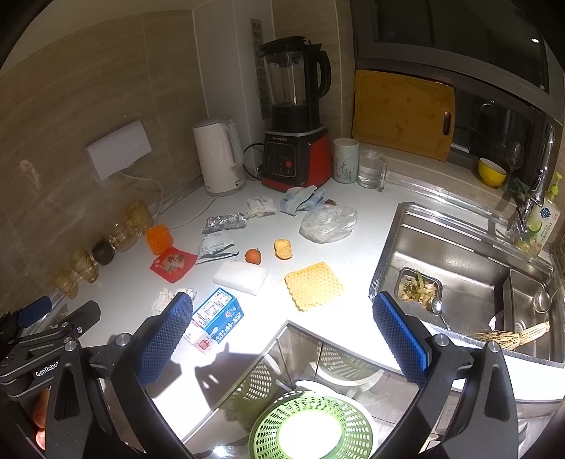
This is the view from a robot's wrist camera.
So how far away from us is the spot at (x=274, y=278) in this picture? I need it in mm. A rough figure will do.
438 millimetres
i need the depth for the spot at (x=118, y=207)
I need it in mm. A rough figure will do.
545 millimetres
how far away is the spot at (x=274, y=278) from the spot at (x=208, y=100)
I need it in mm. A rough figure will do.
679 millimetres
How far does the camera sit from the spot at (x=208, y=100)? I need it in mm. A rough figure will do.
668 millimetres
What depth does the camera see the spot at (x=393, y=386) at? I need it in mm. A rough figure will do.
331 millimetres
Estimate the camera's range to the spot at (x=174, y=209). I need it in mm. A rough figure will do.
689 millimetres
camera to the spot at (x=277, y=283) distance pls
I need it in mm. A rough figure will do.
427 millimetres
